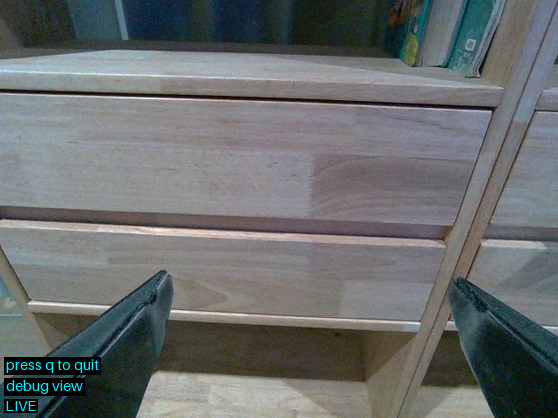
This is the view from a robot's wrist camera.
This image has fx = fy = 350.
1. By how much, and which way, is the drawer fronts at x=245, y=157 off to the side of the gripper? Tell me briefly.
Maybe 43 millimeters to the left.
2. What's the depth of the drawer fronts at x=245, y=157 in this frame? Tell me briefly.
361 millimeters, roughly.
